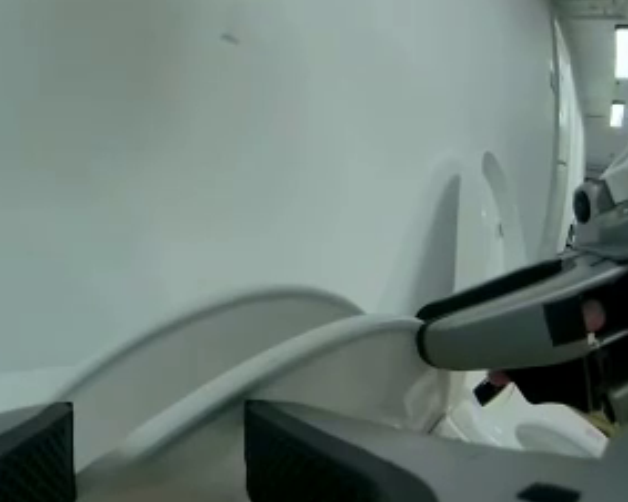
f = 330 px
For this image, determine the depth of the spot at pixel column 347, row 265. 61.1 centimeters
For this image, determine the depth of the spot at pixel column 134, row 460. 8.9 centimeters
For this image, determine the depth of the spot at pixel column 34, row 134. 21.7 centimeters
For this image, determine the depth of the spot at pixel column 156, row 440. 9.4 centimeters
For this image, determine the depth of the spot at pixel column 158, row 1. 28.0 centimeters
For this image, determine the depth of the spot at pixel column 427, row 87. 71.8 centimeters
